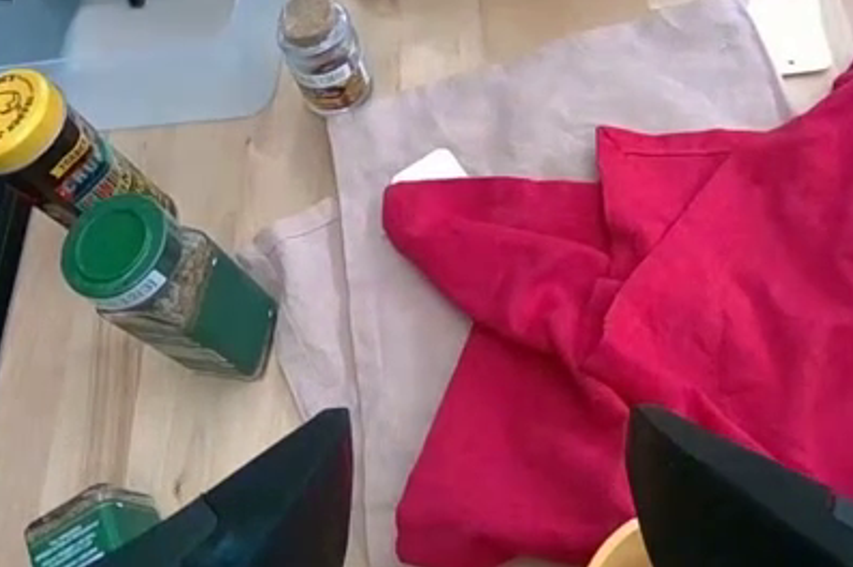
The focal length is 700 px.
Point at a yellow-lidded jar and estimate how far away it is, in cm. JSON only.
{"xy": [29, 140], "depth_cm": 29.9}
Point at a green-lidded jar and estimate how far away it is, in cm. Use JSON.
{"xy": [172, 291], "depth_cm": 27.2}
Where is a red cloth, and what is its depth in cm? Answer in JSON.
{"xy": [802, 282], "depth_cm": 29.2}
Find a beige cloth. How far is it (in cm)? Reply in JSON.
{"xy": [664, 74], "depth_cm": 36.1}
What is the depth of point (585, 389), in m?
0.275
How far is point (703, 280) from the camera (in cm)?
29.8
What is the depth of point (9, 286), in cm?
41.2
